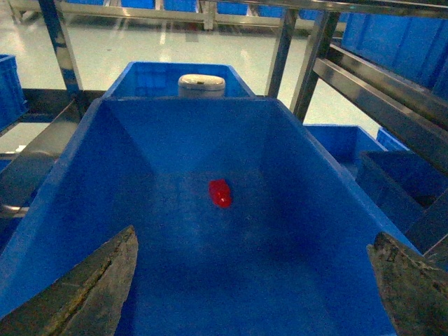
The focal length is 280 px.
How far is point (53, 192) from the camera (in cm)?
28.7
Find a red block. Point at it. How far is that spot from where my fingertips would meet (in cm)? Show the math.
Where the fingertips would meet: pixel (255, 238), depth ≈ 10.1 cm
Red block: pixel (220, 194), depth ≈ 53.8 cm
Forward = object depth - fingertip depth = 53.8 - 10.1 = 43.7 cm
Right of the fingertips ≈ -2.7 cm
Down from the fingertips ≈ 1.4 cm
Straight-line distance = √(forward² + right² + down²) = √(43.7² + (-2.7)² + 1.4²) = 43.8 cm
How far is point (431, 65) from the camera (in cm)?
63.4
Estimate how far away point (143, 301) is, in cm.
38.0
